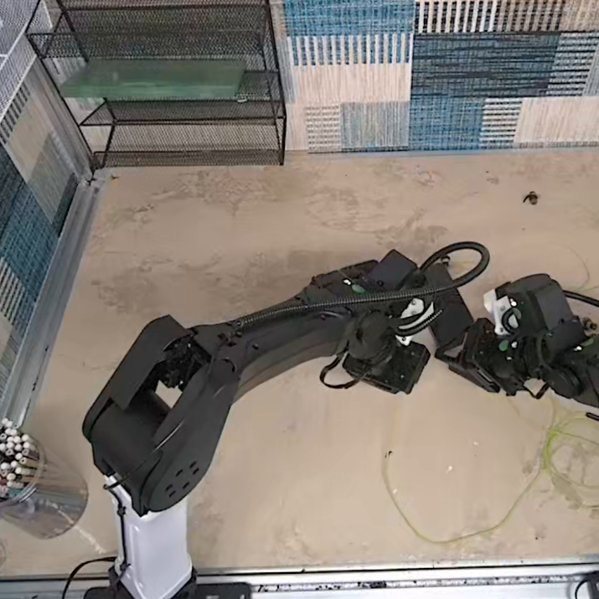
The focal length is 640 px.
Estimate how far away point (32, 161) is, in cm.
109.5
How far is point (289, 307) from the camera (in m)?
0.61
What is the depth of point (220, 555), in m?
0.80
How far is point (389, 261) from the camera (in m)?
0.76
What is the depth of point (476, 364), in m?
0.81
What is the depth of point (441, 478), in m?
0.86
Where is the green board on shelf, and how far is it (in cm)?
(81, 79), 103.1 cm
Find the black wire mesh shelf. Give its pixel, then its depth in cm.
(167, 71), 108.3 cm
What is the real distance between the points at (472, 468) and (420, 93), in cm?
65.0
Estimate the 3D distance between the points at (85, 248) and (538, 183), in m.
0.83
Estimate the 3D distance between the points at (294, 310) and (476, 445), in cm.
41.4
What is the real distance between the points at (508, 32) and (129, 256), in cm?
75.7
